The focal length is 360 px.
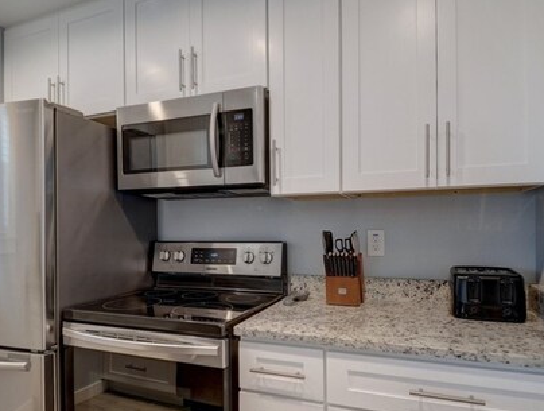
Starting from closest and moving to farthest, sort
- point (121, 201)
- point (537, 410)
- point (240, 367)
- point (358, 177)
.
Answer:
point (537, 410)
point (240, 367)
point (358, 177)
point (121, 201)

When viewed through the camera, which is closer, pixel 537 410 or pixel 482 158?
pixel 537 410

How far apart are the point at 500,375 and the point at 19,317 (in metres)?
1.72

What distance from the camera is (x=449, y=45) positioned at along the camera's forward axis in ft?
4.59

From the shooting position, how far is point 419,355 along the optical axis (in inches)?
41.7

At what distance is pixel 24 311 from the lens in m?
1.42

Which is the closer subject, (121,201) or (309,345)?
(309,345)

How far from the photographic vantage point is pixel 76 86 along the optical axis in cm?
200

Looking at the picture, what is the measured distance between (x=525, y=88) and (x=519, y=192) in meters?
0.46

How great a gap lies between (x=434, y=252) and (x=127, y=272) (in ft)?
4.95

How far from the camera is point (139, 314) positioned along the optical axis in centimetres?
138

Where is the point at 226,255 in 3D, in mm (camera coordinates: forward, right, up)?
(1926, -243, -273)

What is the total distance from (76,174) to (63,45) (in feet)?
3.02

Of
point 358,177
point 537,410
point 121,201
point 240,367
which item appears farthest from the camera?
point 121,201

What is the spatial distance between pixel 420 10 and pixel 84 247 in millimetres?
1668

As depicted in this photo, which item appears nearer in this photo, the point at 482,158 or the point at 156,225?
the point at 482,158

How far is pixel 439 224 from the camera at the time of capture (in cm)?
168

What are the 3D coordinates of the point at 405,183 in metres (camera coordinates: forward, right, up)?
(1.42, 0.51, 0.08)

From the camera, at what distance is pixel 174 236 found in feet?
6.95

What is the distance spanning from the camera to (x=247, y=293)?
185 centimetres

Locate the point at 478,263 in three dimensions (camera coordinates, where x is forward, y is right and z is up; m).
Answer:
(1.62, 0.91, -0.26)

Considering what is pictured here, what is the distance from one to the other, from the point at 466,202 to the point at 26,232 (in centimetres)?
187

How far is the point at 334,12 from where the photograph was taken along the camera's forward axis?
1.55 m
